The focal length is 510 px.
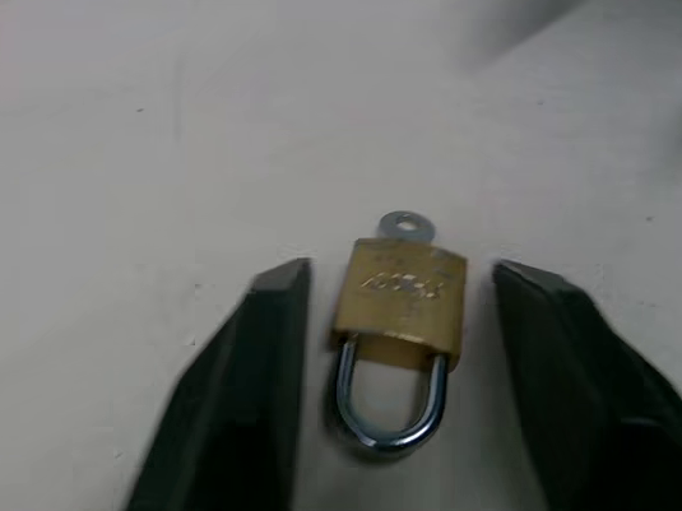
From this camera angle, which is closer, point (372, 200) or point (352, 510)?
point (352, 510)

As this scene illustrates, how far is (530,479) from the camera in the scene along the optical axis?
82mm

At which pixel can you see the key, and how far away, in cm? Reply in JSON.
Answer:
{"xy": [399, 227], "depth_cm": 11.5}

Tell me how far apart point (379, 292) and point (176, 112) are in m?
0.089

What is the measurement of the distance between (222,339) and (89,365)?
0.034 metres

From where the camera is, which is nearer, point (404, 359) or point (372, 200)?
point (404, 359)

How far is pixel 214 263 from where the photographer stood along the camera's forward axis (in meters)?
0.111

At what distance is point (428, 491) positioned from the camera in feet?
0.267

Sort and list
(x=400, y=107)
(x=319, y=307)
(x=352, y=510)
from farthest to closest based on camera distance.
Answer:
(x=400, y=107)
(x=319, y=307)
(x=352, y=510)

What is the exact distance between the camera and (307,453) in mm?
87

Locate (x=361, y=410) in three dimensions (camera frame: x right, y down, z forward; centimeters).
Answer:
(0.4, 2.8, 9.1)

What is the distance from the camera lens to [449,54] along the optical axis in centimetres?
16.4

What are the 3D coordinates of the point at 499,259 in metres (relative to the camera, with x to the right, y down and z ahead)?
(0.035, 0.001, 0.109)

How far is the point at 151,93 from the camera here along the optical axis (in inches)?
6.01

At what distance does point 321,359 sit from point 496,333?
0.035 metres

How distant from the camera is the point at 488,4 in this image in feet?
0.609

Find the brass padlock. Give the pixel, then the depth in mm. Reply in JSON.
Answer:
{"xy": [399, 309], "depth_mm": 91}

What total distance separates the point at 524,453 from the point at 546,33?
0.484 ft

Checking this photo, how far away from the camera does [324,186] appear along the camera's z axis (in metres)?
0.124
